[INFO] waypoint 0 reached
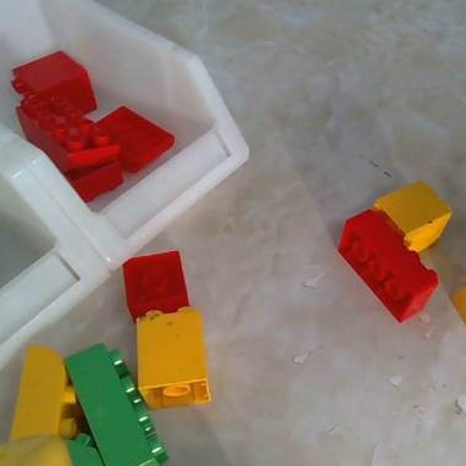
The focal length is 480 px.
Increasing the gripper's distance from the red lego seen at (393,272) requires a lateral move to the left.
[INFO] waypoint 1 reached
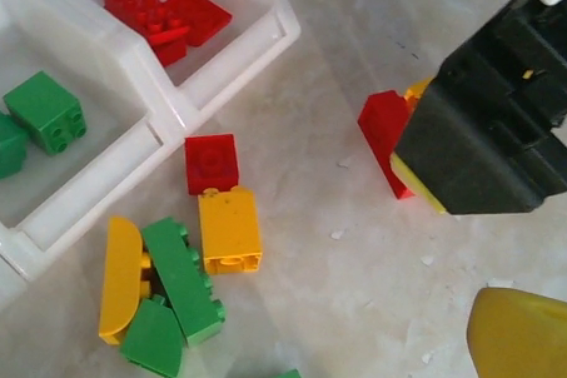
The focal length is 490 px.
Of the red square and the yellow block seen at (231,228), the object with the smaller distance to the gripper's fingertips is the yellow block.
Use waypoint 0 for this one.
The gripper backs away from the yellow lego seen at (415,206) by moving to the left.
